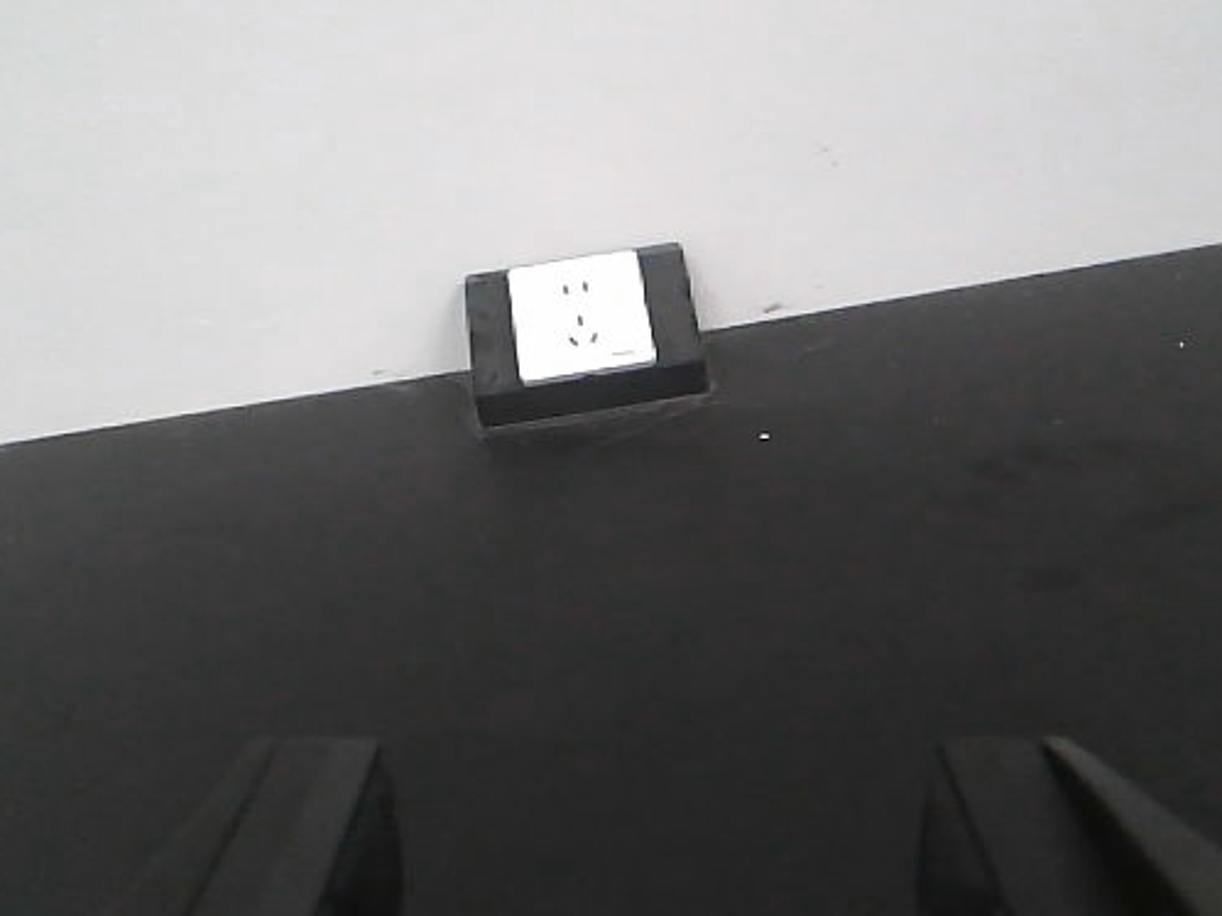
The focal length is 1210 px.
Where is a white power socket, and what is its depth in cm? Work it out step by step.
Location: (579, 309)
Edges: (516, 327), (644, 306)
Span in pixels = √((644 − 516)² + (327 − 306)²) = 130 px
Physical span ≈ 8.2 cm
Depth = focal length × physical span ÷ span in pixels = 1210 × 8.2 ÷ 130 = 76.3 cm
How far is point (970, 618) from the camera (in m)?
0.552
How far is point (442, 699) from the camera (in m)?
0.553
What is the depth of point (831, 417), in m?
0.713
